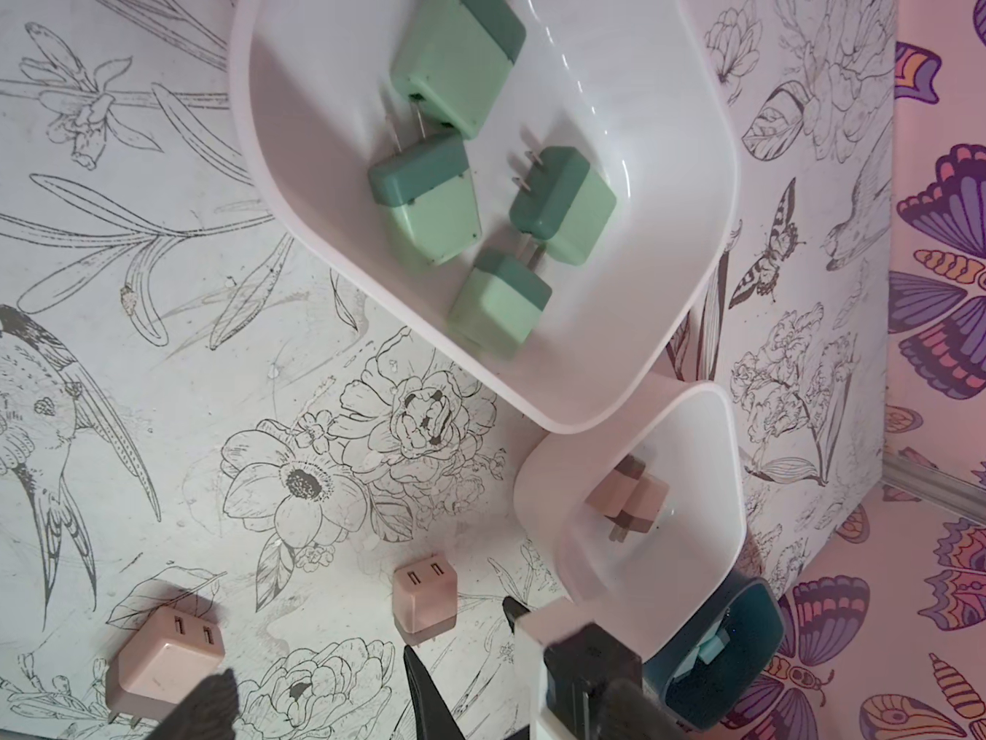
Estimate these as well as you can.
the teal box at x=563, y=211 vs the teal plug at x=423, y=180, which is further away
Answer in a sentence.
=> For the teal box at x=563, y=211 versus the teal plug at x=423, y=180, the deeper object is the teal box.
